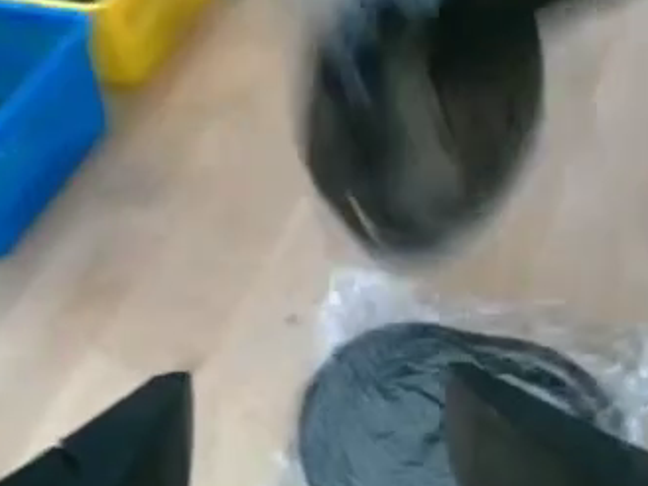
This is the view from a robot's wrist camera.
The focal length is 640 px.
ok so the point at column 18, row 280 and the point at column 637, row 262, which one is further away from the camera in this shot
the point at column 18, row 280
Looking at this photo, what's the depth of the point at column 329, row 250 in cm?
24.6 cm
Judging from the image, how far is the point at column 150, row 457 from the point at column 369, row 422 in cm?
13.6 cm
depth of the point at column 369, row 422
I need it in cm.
20.2 cm
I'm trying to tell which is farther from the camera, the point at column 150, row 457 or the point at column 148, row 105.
the point at column 148, row 105
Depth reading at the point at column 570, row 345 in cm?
21.1 cm
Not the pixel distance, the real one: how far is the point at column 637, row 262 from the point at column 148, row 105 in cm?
22.5 cm
